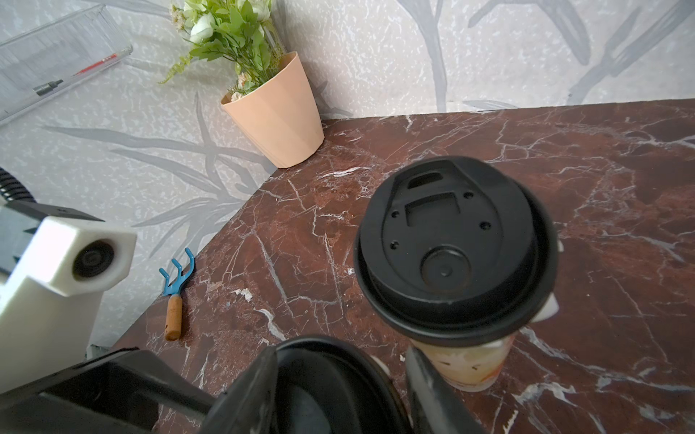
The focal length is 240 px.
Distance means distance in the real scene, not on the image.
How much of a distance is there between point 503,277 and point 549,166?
327 mm

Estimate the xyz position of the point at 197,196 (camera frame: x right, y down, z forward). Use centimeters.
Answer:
(-34.1, -5.1, 58.9)

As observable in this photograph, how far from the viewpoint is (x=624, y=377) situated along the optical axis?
0.595 feet

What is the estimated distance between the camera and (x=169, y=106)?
52.1 centimetres

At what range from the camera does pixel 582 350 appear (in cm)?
19.9

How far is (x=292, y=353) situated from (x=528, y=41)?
0.503 metres

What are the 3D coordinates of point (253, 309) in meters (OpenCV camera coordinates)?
(-0.133, 0.130, 0.378)

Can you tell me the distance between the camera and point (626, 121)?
12.22 inches

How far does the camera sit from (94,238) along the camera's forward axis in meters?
0.118

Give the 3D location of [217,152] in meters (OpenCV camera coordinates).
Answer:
(-0.301, -0.152, 0.602)

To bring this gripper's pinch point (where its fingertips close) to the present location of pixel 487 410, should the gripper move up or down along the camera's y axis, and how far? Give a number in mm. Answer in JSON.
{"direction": "down", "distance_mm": 97}

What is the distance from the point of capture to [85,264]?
0.121 metres

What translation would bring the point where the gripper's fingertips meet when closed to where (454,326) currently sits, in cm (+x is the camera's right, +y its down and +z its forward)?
(4.5, -1.0, 0.3)

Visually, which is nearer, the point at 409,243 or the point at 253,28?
the point at 409,243

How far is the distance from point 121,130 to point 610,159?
0.776 meters

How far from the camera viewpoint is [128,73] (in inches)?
18.46

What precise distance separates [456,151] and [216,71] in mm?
549

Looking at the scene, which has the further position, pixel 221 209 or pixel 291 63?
pixel 221 209

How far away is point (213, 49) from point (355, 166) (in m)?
0.334

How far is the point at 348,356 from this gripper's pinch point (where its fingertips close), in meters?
0.006

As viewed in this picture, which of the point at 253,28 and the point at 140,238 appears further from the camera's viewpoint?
the point at 140,238

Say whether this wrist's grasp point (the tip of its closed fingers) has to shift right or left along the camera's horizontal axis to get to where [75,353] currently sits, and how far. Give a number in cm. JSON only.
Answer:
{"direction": "left", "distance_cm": 14.8}

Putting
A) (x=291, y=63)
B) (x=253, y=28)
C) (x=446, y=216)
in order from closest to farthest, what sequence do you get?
(x=446, y=216)
(x=253, y=28)
(x=291, y=63)

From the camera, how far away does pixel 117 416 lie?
130mm

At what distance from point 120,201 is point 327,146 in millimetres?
448

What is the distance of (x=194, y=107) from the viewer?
0.552 meters

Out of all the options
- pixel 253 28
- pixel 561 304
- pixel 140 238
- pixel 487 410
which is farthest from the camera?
pixel 140 238
